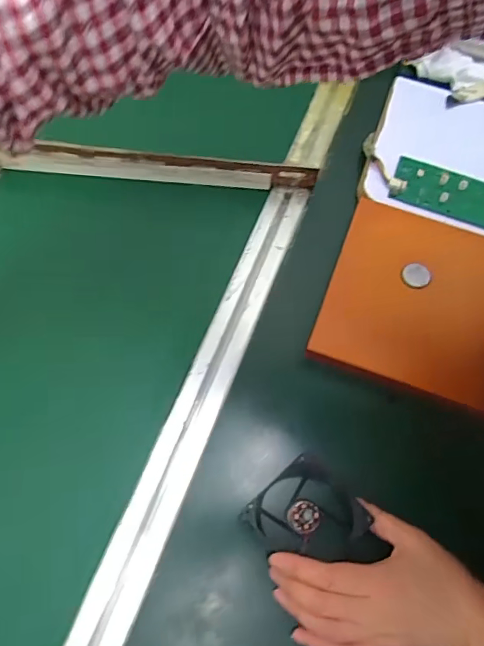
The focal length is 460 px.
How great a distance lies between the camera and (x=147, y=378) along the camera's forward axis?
55.4 cm

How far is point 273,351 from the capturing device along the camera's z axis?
1.853 feet

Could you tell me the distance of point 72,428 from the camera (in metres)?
0.521

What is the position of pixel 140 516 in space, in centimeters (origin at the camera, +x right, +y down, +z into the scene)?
(-9.0, 17.1, 39.0)

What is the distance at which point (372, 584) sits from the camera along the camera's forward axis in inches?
13.05

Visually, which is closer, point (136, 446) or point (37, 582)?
point (37, 582)

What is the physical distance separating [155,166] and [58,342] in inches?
9.03

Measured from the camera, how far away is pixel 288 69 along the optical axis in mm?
273

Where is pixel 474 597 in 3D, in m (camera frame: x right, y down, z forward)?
(0.171, 0.203, 0.332)

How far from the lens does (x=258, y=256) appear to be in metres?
0.518

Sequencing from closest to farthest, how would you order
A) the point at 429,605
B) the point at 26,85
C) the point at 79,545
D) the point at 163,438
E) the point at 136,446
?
the point at 26,85 < the point at 429,605 < the point at 163,438 < the point at 79,545 < the point at 136,446

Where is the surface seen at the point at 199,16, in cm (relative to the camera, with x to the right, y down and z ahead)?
(-2.2, -14.7, 24.1)

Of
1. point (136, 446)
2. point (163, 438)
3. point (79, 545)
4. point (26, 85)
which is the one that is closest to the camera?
point (26, 85)

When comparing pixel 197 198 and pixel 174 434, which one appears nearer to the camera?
pixel 174 434

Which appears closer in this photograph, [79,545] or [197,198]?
[79,545]

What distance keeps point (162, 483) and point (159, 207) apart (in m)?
0.312

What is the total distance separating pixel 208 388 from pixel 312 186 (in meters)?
0.270

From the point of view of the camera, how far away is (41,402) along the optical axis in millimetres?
513

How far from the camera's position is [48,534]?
469mm

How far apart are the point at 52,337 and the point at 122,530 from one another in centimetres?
23.9

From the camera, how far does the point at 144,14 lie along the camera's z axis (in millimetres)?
219

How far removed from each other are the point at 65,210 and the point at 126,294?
0.109m

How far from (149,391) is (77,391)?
0.275ft
